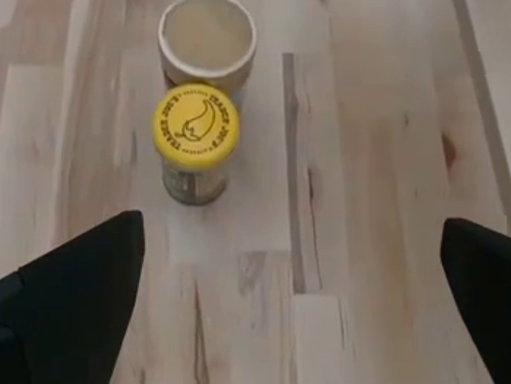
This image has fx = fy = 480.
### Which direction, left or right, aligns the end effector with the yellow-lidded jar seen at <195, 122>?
left

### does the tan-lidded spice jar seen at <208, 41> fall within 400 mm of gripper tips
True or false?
true

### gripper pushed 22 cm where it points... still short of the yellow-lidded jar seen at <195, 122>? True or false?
false

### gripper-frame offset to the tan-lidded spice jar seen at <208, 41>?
36 mm to the left / 21 mm up / 189 mm forward

